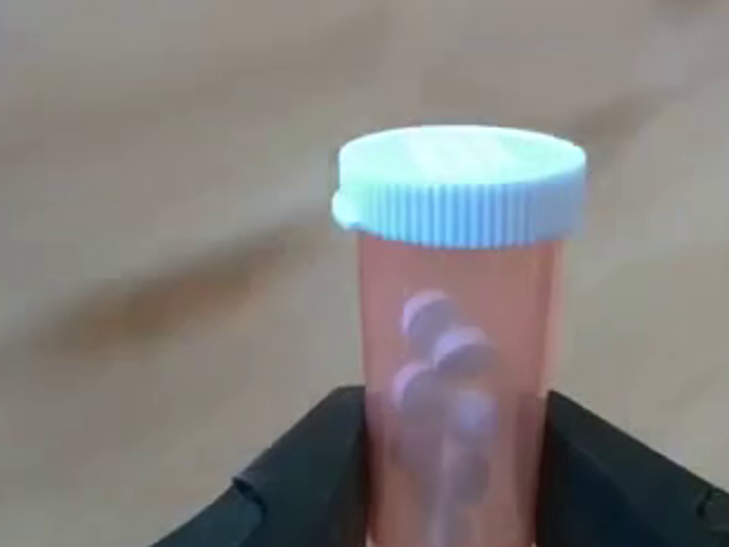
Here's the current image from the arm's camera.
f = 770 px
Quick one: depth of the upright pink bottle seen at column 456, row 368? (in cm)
8.5 centimetres.
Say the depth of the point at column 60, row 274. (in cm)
17.0 centimetres.
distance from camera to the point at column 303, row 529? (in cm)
6.5 centimetres.
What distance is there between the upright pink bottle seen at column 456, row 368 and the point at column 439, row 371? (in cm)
0.2 centimetres.
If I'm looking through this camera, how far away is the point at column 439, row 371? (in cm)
8.6 centimetres.
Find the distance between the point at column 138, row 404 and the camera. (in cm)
17.5 centimetres.
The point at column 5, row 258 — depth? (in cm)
16.7 centimetres.
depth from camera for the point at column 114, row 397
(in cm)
17.3 centimetres.
